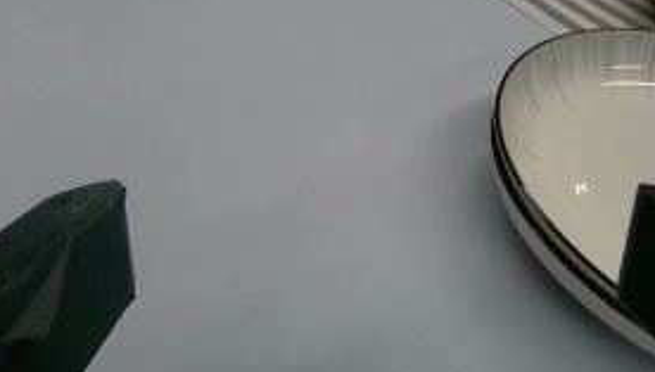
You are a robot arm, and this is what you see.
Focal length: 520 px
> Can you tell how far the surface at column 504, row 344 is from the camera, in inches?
about 7.1 inches
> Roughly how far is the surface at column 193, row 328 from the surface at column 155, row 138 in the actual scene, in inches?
about 3.8 inches
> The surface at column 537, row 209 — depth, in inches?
about 6.8 inches
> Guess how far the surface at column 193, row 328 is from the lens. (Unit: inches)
about 6.8 inches
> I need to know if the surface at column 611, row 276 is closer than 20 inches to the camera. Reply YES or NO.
YES
